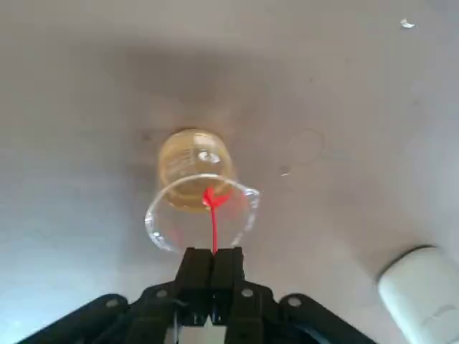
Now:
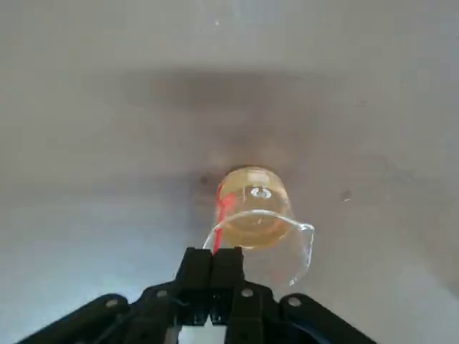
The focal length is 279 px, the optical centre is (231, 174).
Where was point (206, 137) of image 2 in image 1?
[151, 92]
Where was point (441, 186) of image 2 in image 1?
[365, 168]
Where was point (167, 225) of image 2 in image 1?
[101, 183]
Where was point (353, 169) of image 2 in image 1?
[293, 143]
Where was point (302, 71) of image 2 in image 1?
[256, 36]
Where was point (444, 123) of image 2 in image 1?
[374, 110]
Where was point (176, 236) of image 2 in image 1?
[111, 196]
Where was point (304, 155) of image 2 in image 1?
[249, 123]
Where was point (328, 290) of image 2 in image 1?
[258, 258]
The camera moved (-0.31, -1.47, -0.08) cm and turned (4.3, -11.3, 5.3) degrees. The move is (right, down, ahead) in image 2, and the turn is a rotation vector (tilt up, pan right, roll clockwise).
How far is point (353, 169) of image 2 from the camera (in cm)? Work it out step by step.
In image 1: (293, 143)
Lens distortion: small
With the camera's turn undone = (293, 143) rotated by (-4.3, 11.3, -5.3) degrees = (351, 154)
Shift in y = 154 - 169 = -15 px
Pixels from centre = 154 - 174 = -20 px
Depth = (focal length * move down - pixels from centre * move ahead) / shift = (279 * (-1.47) - (-20) * (-0.08)) / (-15) = (-410.13 - 1.6) / (-15) = -411.73 / (-15) = 27.4 cm
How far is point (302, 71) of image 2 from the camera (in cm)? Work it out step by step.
In image 1: (256, 36)
Lens distortion: small
With the camera's turn undone = (256, 36) rotated by (-4.3, 11.3, -5.3) degrees = (299, 53)
Shift in y = 53 - 71 = -18 px
Pixels from centre = 53 - 174 = -121 px
Depth = (focal length * move down - pixels from centre * move ahead) / shift = (279 * (-1.47) - (-121) * (-0.08)) / (-18) = (-410.13 - 9.68) / (-18) = -419.81 / (-18) = 23.3 cm
